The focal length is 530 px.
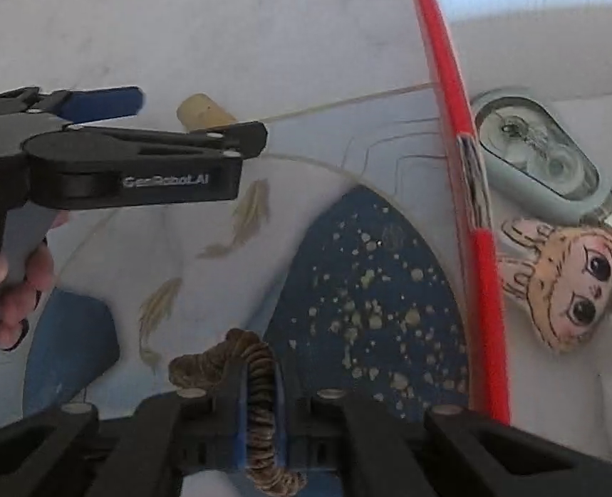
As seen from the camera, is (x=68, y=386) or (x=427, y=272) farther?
(x=68, y=386)

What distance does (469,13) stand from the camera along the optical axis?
0.201 meters

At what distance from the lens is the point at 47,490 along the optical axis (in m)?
0.062

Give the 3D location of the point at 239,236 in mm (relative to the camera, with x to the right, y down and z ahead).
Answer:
(-35, -6, 274)

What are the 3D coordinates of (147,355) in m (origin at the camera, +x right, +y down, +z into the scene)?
(-0.081, 0.056, 0.262)

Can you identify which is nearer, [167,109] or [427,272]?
[427,272]

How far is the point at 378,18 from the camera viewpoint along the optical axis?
0.310 meters

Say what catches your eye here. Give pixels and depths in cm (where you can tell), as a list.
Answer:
- red box (459, 189)
- tape dispenser (538, 160): 22.2 cm
- brown striped hair tie (256, 402)
- case (203, 112): 29.5 cm
- cartoon-face doll (570, 285): 18.8 cm

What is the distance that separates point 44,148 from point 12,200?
2.4 centimetres

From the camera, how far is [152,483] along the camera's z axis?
0.210 ft

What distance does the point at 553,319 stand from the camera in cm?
19.1

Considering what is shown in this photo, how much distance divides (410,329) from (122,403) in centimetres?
14.9

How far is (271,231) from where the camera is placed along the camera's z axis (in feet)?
0.886

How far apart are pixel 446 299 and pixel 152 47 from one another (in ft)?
0.920

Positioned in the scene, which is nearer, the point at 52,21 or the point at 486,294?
the point at 486,294

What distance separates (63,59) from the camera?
399 millimetres

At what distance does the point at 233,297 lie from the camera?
0.261 m

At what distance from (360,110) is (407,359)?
139 millimetres
